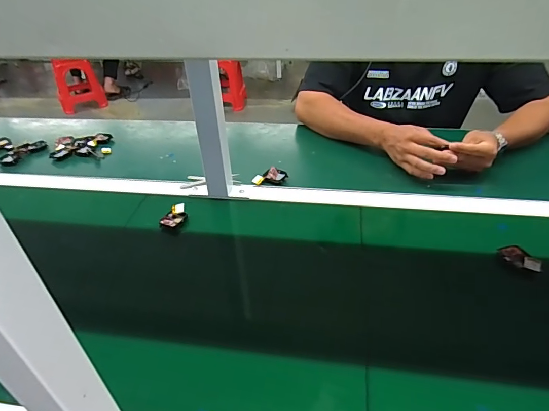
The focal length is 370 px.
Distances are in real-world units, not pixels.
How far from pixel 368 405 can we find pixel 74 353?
0.950ft

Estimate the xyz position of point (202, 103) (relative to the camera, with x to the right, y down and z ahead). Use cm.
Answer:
(-11.5, -16.2, 59.1)

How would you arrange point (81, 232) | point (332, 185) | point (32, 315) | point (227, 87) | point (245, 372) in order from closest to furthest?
point (32, 315) → point (245, 372) → point (81, 232) → point (332, 185) → point (227, 87)

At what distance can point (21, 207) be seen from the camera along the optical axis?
0.547 meters

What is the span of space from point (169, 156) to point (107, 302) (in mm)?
418

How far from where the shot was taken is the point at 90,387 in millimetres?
314

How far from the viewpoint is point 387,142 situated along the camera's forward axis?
2.492 feet

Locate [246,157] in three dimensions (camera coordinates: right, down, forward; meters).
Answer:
(-0.060, -0.103, 0.793)

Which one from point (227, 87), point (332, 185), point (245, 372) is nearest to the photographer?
point (245, 372)

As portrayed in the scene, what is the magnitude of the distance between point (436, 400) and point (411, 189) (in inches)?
16.25

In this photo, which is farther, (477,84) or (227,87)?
(227,87)

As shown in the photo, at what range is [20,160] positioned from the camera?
2.789 feet

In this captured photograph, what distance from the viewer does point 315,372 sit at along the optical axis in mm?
422

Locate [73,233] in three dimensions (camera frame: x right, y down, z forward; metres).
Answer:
(-0.243, 0.033, 0.452)

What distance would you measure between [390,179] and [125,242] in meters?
0.502

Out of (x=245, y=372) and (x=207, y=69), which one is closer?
(x=245, y=372)

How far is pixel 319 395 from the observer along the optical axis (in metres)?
0.402

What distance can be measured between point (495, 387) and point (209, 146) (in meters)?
0.514

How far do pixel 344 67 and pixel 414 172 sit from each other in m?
0.332

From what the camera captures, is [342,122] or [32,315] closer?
[32,315]

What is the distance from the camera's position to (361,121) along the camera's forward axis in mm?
788

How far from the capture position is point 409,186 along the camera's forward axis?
0.719m

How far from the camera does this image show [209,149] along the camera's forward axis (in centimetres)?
63.9
